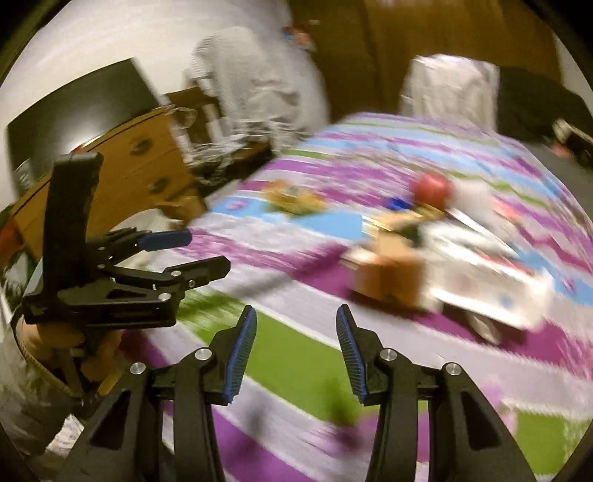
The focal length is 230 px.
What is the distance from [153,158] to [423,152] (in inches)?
36.57

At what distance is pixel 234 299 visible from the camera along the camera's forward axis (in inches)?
9.02

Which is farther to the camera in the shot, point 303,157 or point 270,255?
point 303,157

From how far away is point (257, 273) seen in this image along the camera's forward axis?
25.1 centimetres

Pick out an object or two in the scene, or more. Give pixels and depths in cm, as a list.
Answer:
- bed (297,355): 17.3 cm

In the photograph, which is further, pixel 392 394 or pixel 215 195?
pixel 215 195

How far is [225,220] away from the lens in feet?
1.19

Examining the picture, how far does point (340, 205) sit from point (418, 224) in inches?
5.44

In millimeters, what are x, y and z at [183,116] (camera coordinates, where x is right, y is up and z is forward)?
(-645, 796, 1017)

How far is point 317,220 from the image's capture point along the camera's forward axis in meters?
0.31

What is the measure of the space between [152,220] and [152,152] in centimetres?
45.2

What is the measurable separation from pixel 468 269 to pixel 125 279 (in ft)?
0.86

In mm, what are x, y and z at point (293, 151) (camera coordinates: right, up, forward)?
(-6, 294, 601)

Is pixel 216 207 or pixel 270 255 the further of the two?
pixel 216 207

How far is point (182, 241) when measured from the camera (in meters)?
0.22

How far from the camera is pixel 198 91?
107.8 cm

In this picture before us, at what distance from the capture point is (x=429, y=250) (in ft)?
0.61

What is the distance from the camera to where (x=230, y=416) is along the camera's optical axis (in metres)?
0.14
